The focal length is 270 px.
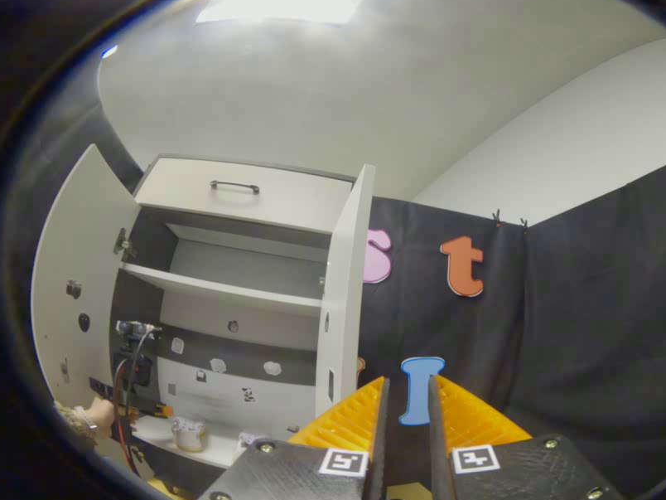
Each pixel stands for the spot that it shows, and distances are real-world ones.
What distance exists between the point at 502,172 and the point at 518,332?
123.5 centimetres

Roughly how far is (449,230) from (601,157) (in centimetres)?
89.1

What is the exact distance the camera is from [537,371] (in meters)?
0.667

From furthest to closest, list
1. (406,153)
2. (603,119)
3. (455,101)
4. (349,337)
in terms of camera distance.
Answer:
1. (406,153)
2. (455,101)
3. (603,119)
4. (349,337)

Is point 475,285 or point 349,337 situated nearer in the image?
point 349,337

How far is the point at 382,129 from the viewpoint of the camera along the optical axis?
195.9 cm

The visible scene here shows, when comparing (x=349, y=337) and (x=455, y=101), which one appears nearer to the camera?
(x=349, y=337)

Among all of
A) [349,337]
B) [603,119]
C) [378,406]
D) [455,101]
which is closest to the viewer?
[378,406]

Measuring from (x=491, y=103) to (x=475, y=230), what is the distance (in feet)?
4.377

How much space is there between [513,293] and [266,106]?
216.5 centimetres

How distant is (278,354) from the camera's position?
69.0 cm

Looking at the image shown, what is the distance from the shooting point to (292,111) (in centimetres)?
185.0

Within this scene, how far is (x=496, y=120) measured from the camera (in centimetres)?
159.0

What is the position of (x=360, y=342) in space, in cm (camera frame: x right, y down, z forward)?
(8.0, 34.4, 82.8)

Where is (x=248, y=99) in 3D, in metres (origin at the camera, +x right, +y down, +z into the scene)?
(-0.747, -1.300, 1.732)

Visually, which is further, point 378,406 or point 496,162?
point 496,162

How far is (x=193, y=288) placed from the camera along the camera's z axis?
0.540 metres

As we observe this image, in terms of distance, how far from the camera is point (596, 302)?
54.7 cm

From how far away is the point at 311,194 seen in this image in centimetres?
58.1

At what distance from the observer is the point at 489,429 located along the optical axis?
0.229ft

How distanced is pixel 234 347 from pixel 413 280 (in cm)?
64.6

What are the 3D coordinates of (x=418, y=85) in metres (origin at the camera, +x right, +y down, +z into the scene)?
(0.494, -1.321, 1.487)

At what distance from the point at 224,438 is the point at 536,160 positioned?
79.60 inches
